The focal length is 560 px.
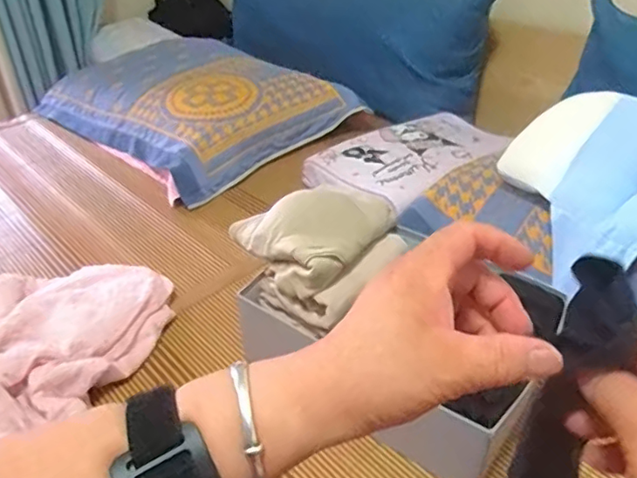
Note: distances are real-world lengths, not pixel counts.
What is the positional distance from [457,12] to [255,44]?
62.5 centimetres

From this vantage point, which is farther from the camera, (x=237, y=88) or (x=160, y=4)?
(x=160, y=4)

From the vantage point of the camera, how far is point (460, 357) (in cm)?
23.0

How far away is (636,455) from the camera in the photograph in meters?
0.211

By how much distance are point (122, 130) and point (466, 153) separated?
2.351ft

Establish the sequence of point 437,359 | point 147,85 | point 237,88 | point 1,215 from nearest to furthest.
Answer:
point 437,359 → point 1,215 → point 237,88 → point 147,85

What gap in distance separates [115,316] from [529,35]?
3.369ft

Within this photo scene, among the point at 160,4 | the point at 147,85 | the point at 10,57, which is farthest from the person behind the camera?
the point at 10,57

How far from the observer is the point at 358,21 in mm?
1353

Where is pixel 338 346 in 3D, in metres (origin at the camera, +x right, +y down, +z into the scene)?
(0.008, 0.045, 0.236)

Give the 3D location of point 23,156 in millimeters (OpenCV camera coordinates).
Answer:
(-624, -175, 1192)

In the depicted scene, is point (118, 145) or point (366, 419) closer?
point (366, 419)

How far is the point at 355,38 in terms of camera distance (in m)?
1.379

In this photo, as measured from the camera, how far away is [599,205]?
0.752 m

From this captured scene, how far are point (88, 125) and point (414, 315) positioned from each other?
1.242 m

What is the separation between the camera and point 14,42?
215.6 centimetres

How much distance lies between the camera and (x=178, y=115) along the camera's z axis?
1.105 metres

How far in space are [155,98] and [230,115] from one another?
219mm

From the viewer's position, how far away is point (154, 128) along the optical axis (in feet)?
3.705

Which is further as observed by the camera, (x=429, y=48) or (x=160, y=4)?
(x=160, y=4)

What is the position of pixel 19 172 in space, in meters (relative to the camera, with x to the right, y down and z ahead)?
(-0.605, -0.135, 1.139)

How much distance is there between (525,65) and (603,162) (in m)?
0.552

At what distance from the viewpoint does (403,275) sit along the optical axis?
25.1 cm
